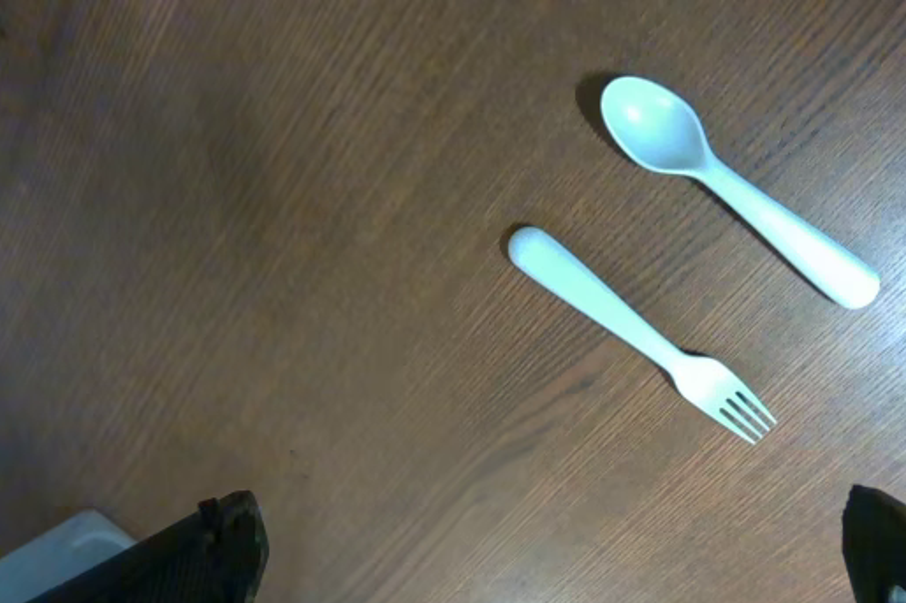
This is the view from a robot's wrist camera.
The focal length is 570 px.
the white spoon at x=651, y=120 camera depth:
25.7 centimetres
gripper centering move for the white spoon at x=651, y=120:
5.0 centimetres to the right; 4.4 centimetres up
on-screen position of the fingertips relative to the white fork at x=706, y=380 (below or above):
below
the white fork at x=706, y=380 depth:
29.2 centimetres
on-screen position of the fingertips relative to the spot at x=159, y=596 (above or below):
above
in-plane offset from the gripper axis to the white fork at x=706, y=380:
8.5 centimetres to the right; 8.1 centimetres down
